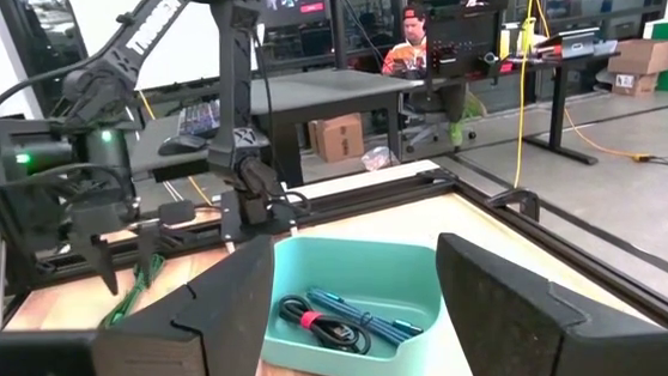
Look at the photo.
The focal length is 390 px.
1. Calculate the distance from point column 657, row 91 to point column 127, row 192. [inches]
214.1 inches
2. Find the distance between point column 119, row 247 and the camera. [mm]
629 millimetres
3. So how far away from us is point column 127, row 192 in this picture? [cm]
43.2 centimetres
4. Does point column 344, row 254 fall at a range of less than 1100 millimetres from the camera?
yes
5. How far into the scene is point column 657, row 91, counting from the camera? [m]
4.239 metres
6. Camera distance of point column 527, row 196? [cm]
62.2 centimetres
